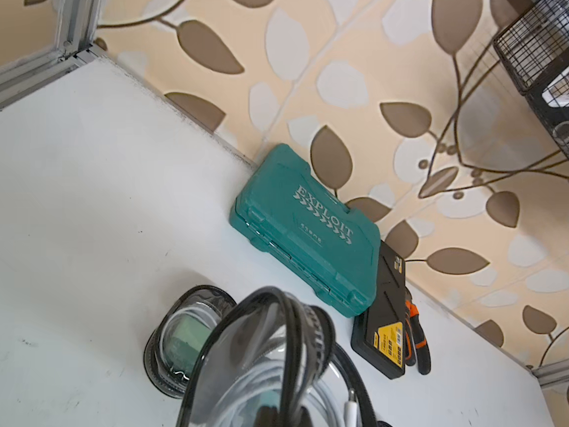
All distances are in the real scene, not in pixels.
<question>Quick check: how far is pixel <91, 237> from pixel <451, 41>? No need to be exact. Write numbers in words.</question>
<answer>twenty inches</answer>
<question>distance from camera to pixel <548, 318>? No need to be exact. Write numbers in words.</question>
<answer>twenty-eight inches</answer>
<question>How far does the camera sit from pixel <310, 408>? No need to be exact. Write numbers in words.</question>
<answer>four inches</answer>
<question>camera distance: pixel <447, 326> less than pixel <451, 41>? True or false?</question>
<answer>false</answer>
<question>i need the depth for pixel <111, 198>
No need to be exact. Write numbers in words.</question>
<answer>fifteen inches</answer>
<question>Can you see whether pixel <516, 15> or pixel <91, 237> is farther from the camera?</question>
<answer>pixel <516, 15></answer>
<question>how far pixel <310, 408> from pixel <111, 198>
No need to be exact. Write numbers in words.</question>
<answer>fourteen inches</answer>
